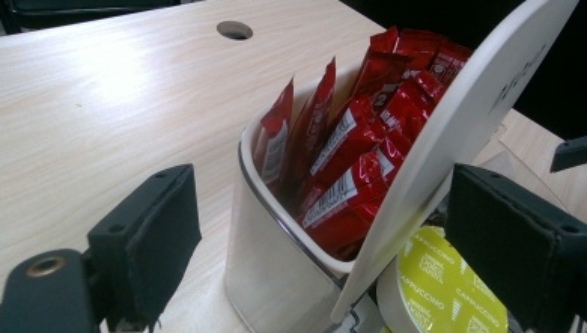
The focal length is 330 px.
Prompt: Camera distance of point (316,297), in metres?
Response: about 0.117 metres

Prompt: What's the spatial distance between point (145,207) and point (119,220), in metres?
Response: about 0.006 metres

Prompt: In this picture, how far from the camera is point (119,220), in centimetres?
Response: about 6.6 centimetres

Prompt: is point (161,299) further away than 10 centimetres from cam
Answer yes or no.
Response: no

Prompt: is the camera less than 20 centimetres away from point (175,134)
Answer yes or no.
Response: no

